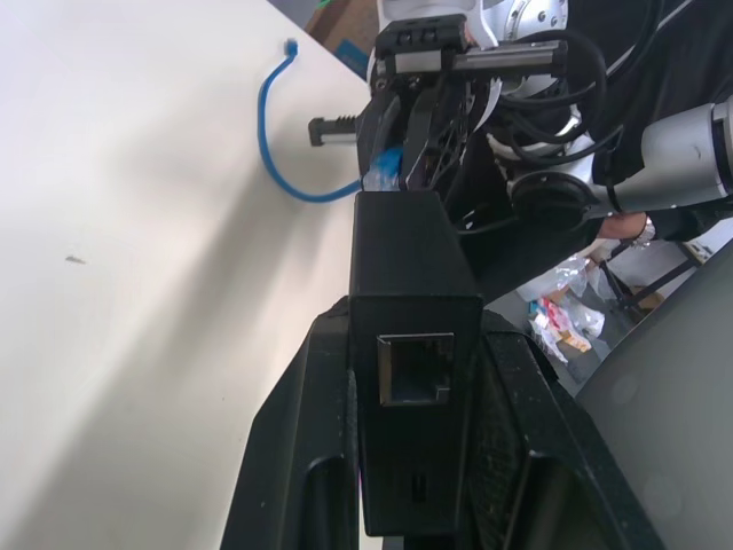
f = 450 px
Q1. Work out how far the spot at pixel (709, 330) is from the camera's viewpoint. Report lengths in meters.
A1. Looks like 0.199 m.

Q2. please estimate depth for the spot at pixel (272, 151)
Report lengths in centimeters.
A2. It's roughly 34.4 cm from the lens.

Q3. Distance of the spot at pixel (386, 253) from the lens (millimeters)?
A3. Its depth is about 82 mm.

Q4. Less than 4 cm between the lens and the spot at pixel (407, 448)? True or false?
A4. False

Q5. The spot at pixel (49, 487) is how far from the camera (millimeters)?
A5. About 141 mm from the camera.

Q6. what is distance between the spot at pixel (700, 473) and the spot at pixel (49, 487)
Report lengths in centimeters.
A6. Straight line: 23.5 cm.

